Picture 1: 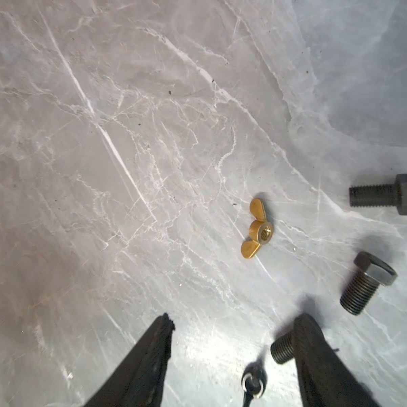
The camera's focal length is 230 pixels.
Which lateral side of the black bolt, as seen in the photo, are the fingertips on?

Left.

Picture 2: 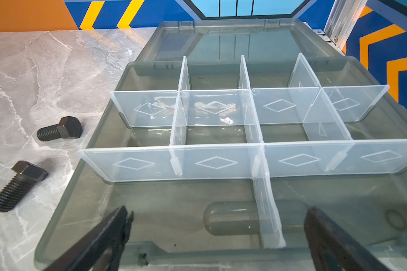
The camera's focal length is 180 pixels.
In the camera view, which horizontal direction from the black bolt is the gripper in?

Right.

